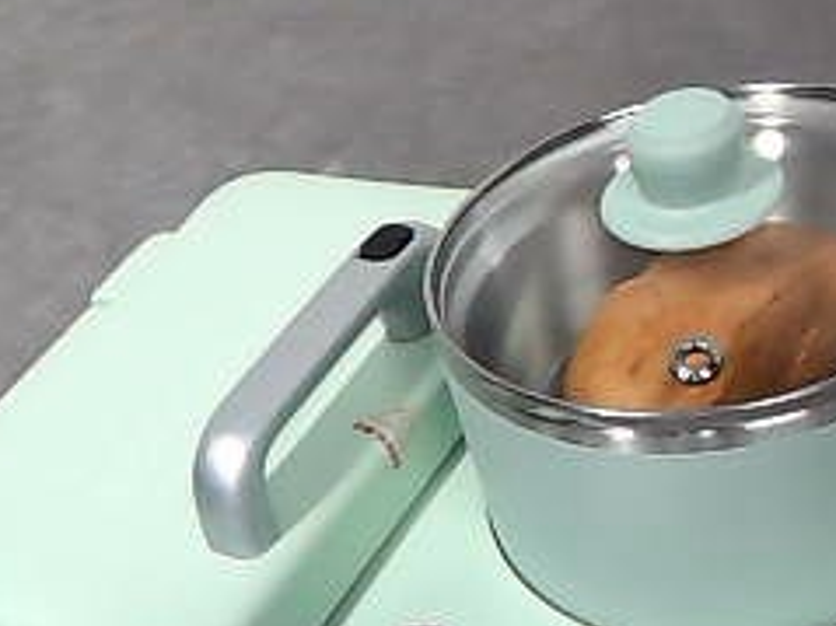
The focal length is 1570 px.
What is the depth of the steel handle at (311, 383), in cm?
54.1
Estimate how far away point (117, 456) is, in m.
0.555
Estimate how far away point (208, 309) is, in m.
0.605
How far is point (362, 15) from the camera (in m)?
0.940
